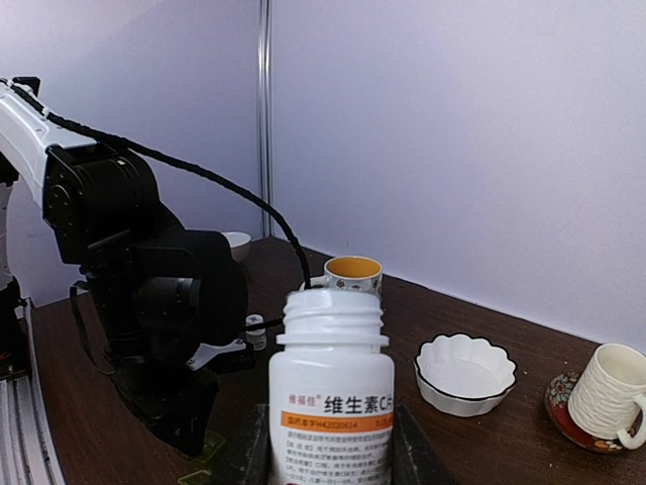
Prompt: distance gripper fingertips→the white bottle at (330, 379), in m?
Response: 0.028

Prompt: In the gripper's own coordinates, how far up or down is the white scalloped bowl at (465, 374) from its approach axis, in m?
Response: 0.253 down

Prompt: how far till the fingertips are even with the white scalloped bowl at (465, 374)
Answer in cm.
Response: 25.3

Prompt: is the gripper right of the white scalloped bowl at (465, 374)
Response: No

